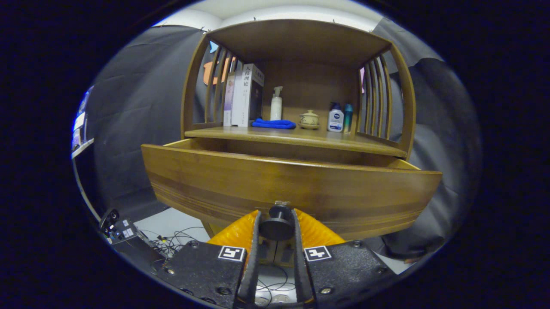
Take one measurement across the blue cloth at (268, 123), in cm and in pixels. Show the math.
True size ≈ 14.4 cm
Opposite edges: (253, 122), (295, 125)
Size in the image = √((295 − 253)² + (125 − 122)²) = 42 px
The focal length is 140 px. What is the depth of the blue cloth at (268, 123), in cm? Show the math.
Distance from the camera = focal length × true size / size in the image = 140 × 14.4 / 42 = 48.0 cm
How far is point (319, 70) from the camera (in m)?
0.480
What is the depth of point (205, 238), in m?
0.756
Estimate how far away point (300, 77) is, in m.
0.507
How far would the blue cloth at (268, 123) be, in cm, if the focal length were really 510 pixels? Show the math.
Distance from the camera = focal length × true size / size in the image = 510 × 14.4 / 42 = 174.9 cm
